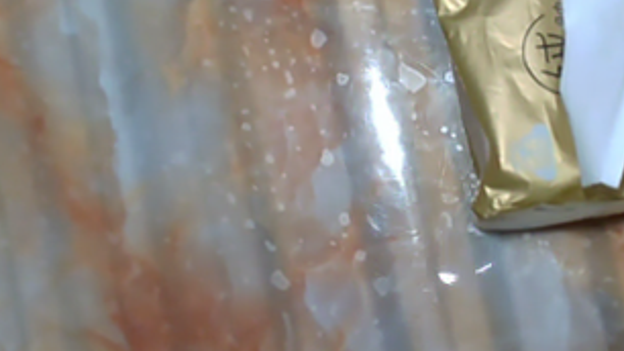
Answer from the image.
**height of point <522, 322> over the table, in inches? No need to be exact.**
0 inches

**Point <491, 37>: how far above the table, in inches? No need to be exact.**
2 inches

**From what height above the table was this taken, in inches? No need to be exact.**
15 inches

